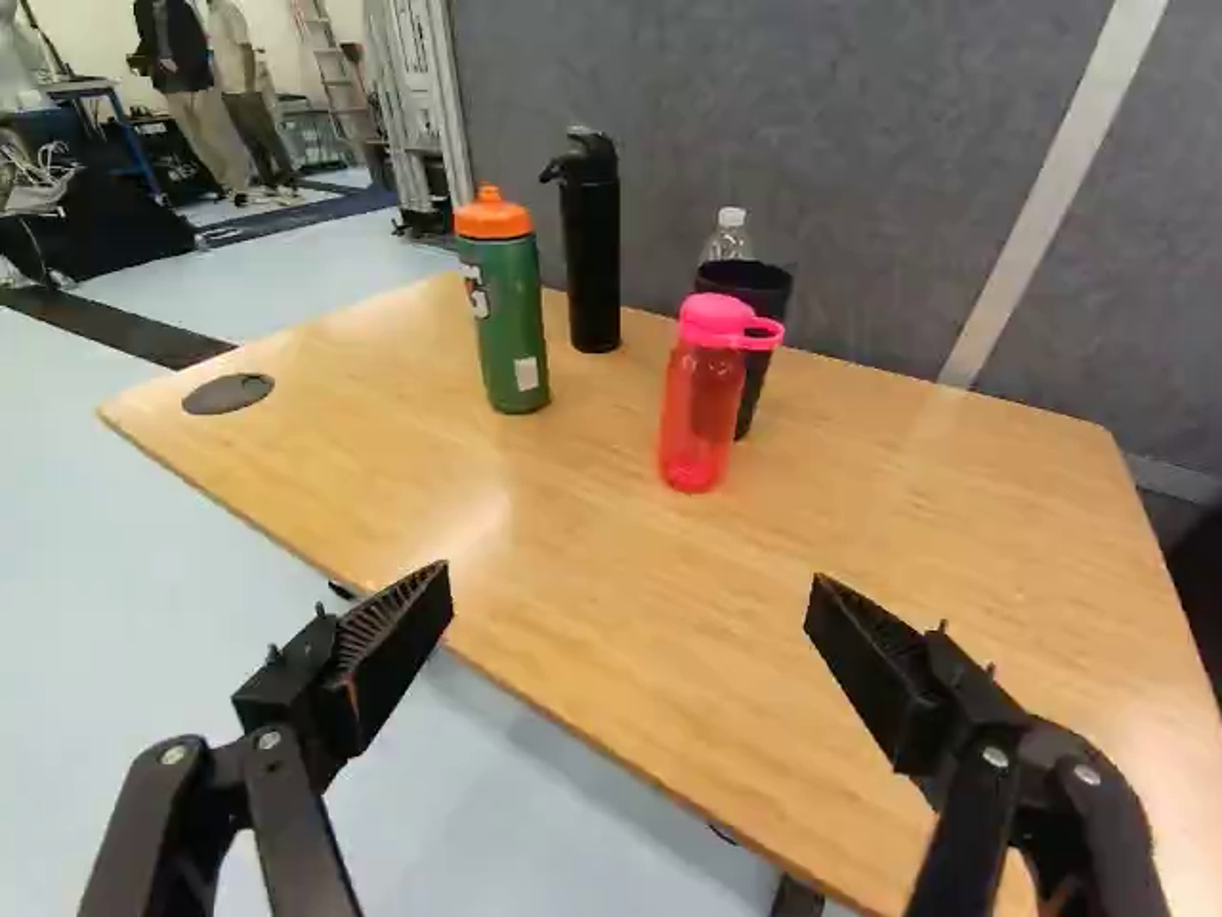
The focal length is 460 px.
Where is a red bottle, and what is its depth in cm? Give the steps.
Location: (701, 404)
Edges: (664, 479), (740, 300)
Apparent size = √((740 − 664)² + (479 − 300)²) = 194 px
Real size ≈ 16.9 cm
Depth = focal length × real size ÷ apparent size = 460 × 16.9 ÷ 194 = 40.1 cm
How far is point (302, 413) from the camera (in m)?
0.511
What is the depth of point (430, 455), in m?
0.464
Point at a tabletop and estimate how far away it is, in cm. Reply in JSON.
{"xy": [304, 400], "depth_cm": 52.8}
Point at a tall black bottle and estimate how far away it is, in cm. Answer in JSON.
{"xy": [590, 249], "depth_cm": 55.8}
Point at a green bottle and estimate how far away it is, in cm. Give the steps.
Location: (505, 316)
Edges: (470, 307), (541, 293)
Apparent size = √((541 − 470)² + (307 − 293)²) = 72 px
Real size ≈ 7.1 cm
Depth = focal length × real size ÷ apparent size = 460 × 7.1 ÷ 72 = 45.4 cm
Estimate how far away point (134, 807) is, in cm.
8.6
